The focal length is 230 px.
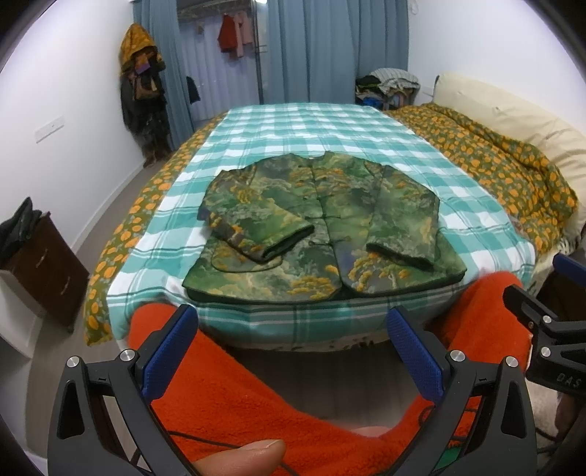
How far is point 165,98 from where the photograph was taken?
6.067ft

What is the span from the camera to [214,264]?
40.0cm

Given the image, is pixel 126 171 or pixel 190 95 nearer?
pixel 126 171

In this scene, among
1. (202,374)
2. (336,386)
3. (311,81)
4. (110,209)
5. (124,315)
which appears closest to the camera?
(202,374)

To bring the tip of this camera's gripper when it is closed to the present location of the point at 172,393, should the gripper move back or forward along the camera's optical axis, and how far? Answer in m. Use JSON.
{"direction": "forward", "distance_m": 0.064}

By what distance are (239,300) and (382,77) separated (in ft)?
9.048

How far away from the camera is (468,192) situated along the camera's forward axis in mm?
656

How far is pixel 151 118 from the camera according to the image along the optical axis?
5.872 ft

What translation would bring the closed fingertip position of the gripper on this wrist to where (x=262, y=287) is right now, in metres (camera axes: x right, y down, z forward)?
(-0.049, 0.035, 0.233)

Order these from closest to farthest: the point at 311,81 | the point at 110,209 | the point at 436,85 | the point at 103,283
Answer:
the point at 103,283
the point at 436,85
the point at 110,209
the point at 311,81

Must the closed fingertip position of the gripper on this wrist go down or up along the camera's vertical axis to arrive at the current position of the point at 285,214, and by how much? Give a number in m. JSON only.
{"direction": "up", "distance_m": 0.099}

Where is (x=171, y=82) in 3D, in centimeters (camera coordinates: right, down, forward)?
(-139.4, -186.5, 182.9)

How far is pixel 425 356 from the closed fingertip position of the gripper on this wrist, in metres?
0.081

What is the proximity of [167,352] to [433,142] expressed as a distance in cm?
138.3

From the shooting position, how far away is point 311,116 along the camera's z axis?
1.321 meters

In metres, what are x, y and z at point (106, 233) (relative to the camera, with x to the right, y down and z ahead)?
(-1.549, -0.094, 1.413)

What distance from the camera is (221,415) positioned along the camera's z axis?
18.9 centimetres

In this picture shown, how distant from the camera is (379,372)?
675 mm

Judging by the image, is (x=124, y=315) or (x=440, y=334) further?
(x=440, y=334)

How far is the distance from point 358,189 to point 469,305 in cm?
41.9

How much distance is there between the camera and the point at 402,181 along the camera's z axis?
554 millimetres

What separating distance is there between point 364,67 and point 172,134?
2443 millimetres

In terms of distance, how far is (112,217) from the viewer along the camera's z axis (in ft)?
5.132

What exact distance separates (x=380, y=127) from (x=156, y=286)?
1.412m

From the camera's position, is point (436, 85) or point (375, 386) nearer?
point (375, 386)

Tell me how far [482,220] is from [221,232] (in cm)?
75.7

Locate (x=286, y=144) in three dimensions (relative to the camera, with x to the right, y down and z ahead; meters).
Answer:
(-0.026, -0.440, 0.936)
